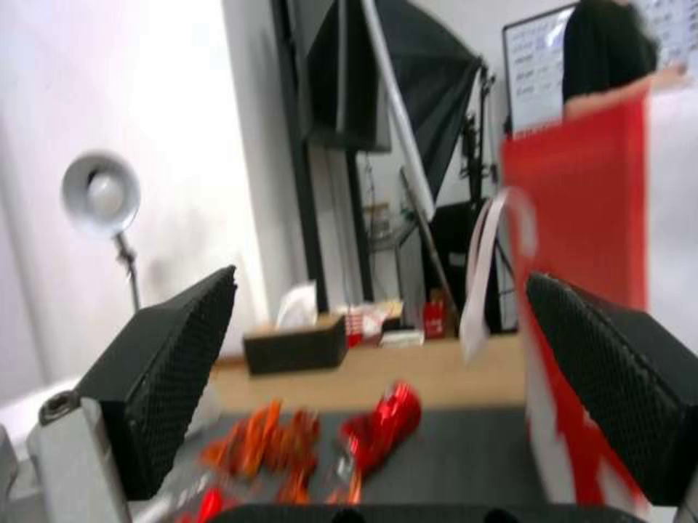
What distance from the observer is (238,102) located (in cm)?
87.5

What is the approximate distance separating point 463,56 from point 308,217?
2.634 feet

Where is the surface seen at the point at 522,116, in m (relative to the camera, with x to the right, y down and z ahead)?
(1.062, -0.691, 2.207)

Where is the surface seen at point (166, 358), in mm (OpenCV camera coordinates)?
(-42, 16, 80)

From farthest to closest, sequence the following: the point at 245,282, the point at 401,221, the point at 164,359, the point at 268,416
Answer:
the point at 401,221 > the point at 245,282 > the point at 268,416 > the point at 164,359

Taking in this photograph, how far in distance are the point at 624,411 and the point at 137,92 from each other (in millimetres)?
1139

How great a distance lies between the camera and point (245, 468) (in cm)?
50.5

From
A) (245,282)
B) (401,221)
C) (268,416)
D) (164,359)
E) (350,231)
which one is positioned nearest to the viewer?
(164,359)

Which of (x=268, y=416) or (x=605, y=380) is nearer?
(x=605, y=380)

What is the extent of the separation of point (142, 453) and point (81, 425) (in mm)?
13

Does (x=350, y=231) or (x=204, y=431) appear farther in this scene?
(x=350, y=231)

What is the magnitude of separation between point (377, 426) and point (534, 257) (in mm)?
312

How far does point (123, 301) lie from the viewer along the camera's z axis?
42.00 inches

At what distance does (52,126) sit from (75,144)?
0.310ft

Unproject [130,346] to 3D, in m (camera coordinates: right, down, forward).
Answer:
(-0.052, 0.014, 0.081)

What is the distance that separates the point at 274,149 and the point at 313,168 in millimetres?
147

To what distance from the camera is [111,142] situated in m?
0.989

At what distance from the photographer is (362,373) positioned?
0.743 m

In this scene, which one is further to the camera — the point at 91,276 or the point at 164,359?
the point at 91,276

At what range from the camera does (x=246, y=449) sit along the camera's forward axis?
0.516 metres

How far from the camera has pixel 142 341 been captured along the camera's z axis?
3.24 inches

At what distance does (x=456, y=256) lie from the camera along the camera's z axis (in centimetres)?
265.7

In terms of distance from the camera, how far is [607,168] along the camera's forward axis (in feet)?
0.523
